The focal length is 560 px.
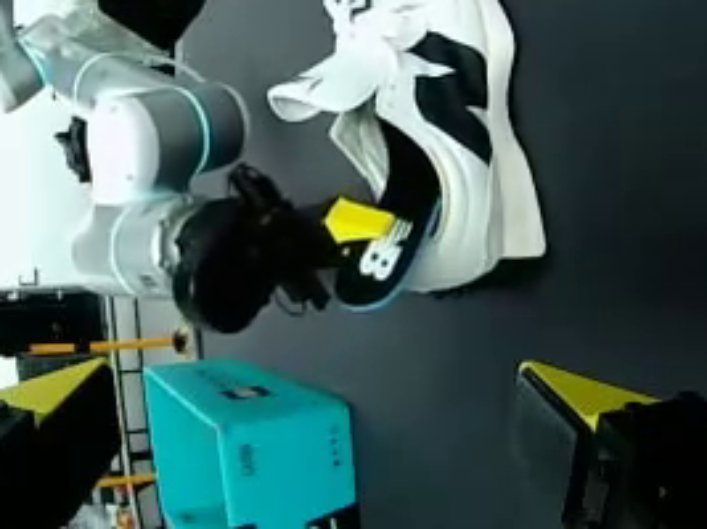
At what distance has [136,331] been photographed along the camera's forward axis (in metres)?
3.192

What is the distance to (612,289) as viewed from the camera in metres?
0.339

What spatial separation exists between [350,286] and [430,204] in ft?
0.240

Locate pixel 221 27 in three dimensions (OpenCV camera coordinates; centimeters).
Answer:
(-23.9, -42.3, 92.3)

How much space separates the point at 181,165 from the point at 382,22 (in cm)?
23.8

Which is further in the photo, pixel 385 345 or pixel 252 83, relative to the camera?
pixel 252 83

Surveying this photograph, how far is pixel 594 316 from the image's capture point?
353 millimetres

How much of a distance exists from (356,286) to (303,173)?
35.7 centimetres

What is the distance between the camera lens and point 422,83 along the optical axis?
36.1 cm

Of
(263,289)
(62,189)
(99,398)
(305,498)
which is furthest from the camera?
(62,189)

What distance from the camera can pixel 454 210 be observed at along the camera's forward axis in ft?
1.152

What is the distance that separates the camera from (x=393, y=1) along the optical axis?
39.6 cm

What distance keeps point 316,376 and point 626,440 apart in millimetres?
643

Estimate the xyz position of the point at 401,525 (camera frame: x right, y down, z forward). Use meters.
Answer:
(0.054, 0.284, 0.557)

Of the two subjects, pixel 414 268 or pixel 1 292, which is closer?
pixel 414 268

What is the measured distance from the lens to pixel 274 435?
1.895 ft

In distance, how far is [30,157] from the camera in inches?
112.06
